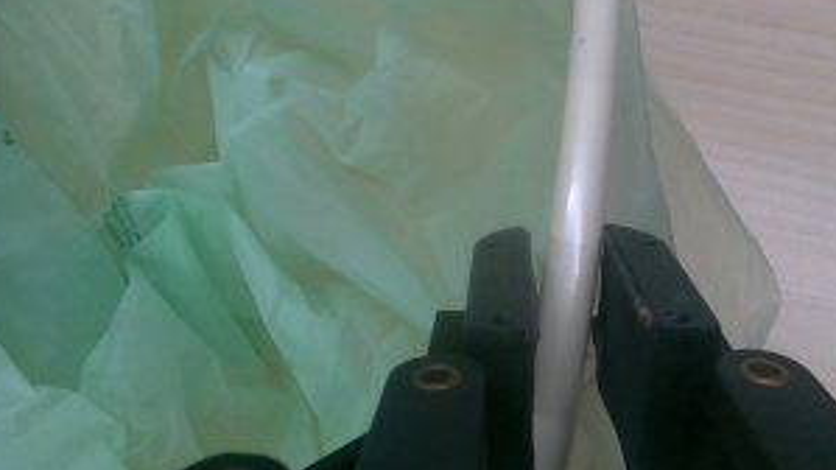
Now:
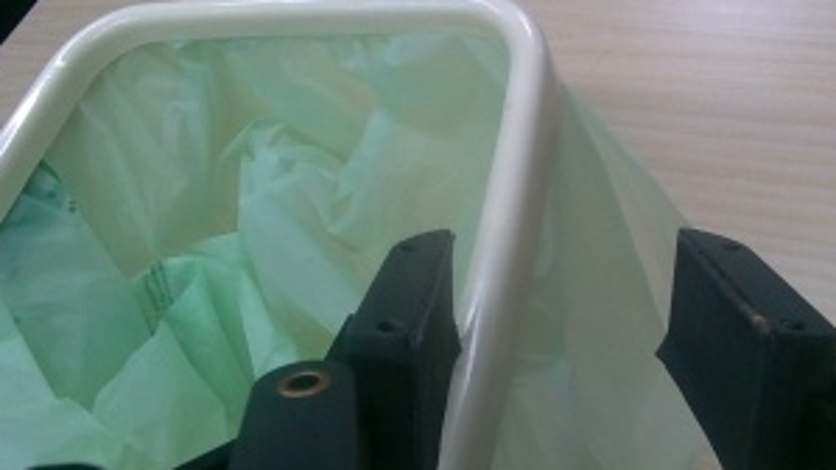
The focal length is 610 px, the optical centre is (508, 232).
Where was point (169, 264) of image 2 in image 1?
[133, 198]
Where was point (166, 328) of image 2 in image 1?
[137, 271]
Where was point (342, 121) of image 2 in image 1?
[342, 37]
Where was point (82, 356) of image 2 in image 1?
[53, 316]
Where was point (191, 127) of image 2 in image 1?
[140, 28]
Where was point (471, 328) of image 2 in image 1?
[561, 329]
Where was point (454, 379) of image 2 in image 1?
[547, 383]
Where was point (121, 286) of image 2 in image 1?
[81, 228]
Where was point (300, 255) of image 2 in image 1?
[300, 195]
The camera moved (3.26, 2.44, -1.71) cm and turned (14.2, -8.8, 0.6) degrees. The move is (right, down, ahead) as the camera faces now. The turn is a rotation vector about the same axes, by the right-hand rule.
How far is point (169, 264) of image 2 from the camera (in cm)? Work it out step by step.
Match in image 1: (133, 198)
Lens distortion: small
With the camera's turn undone = (133, 198) rotated by (-14.2, 8.8, -0.6) degrees = (247, 351)
Disparity in y = 351 − 264 = 87 px
Pixels from centre = 351 − 232 = 119 px
Depth = (focal length × move down − pixels from centre × move ahead) / disparity = (610 × 2.44 − 119 × (-1.71)) / 87 = (1488.4 − (-203.49)) / 87 = 1691.89 / 87 = 19.4 cm
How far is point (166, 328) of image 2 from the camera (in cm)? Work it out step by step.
Match in image 1: (137, 271)
Lens distortion: small
With the camera's turn undone = (137, 271) rotated by (-14.2, 8.8, -0.6) degrees = (243, 423)
Disparity in y = 423 − 328 = 95 px
Pixels from centre = 423 − 232 = 191 px
Depth = (focal length × move down − pixels from centre × move ahead) / disparity = (610 × 2.44 − 191 × (-1.71)) / 95 = (1488.4 − (-326.61)) / 95 = 1815.01 / 95 = 19.1 cm
